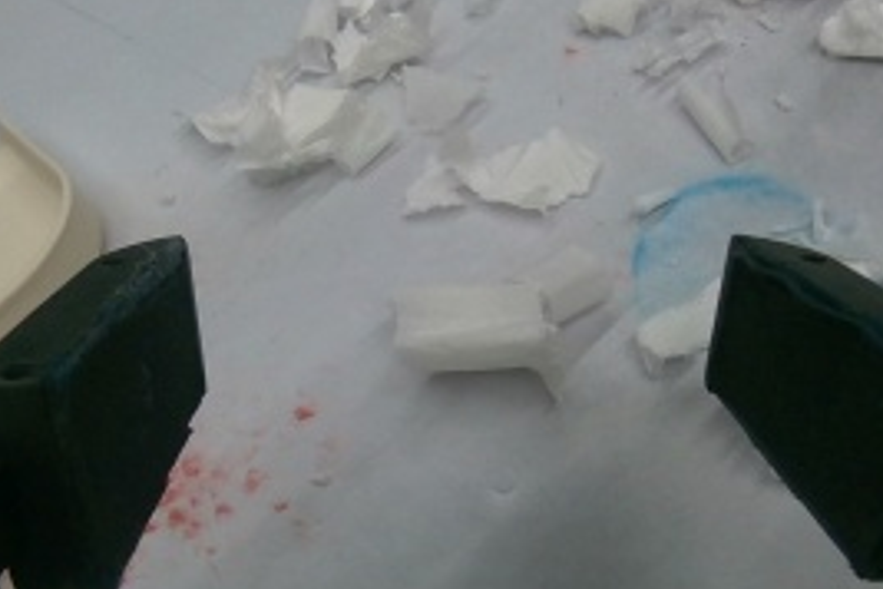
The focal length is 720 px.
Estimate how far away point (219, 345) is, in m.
0.176
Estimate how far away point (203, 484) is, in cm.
15.5
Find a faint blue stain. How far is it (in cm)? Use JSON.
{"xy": [719, 206], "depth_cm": 15.9}
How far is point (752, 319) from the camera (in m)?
0.098
